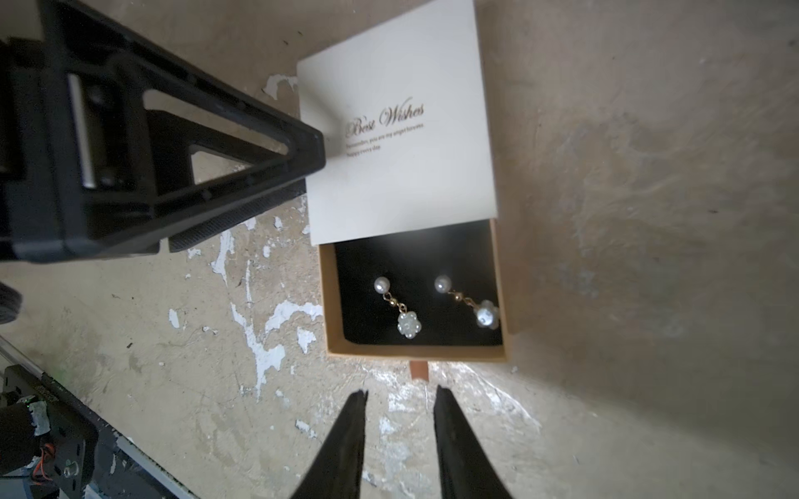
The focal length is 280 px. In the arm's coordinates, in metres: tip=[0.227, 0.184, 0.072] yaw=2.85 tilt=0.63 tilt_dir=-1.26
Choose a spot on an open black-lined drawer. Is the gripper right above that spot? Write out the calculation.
Open black-lined drawer: pixel (415, 352)
Where the gripper would land: (443, 351)
Gap right in the image ≈ -0.007 m
Gap up in the image ≈ 0.006 m
Image right, in the arm's axes = (cos(yaw), sin(yaw)) = (cos(2.85), sin(2.85)) = (-0.958, 0.287)
Image up, in the arm's axes = (-sin(yaw), cos(yaw)) = (-0.287, -0.958)
Move = gap right * image right + gap up * image up = -0.007 * (-0.958, 0.287) + 0.006 * (-0.287, -0.958) = (0.005, -0.008) m
Target = tip + move = (0.227, 0.184) + (0.005, -0.008) = (0.232, 0.176) m
Length of the move = sqrt(0.005^2 + (-0.008)^2) = 0.009 m
Lined up (within 0.02 m)? 0.009 < 0.02, so yes
